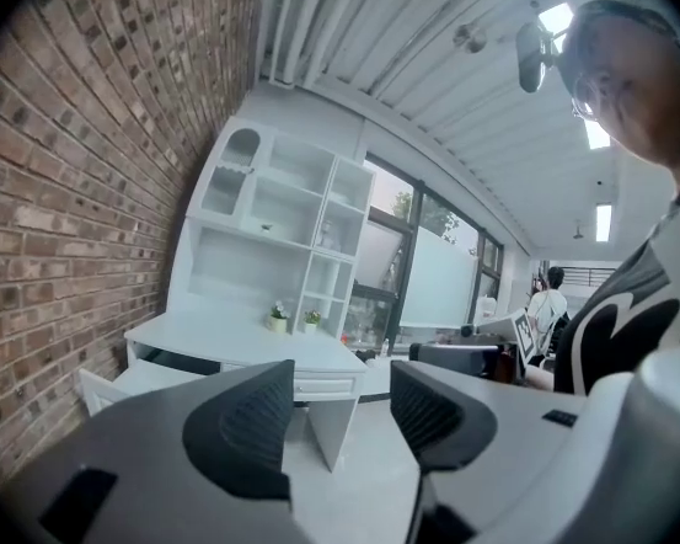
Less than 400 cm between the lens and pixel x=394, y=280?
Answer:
Yep
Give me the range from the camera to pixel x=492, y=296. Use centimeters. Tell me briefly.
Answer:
That's 308 cm.
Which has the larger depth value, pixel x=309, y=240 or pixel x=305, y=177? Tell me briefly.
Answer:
The more distant is pixel x=305, y=177.
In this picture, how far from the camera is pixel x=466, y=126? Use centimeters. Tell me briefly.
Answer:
141 cm or so.
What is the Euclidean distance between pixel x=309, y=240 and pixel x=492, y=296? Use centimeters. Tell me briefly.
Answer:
My estimate is 387 cm.
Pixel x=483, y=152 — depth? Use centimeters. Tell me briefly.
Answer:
Estimated at 164 cm.
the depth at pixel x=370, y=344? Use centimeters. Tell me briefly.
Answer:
Estimated at 197 cm.
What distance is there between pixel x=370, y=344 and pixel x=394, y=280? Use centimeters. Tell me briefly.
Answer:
About 77 cm, straight-line.
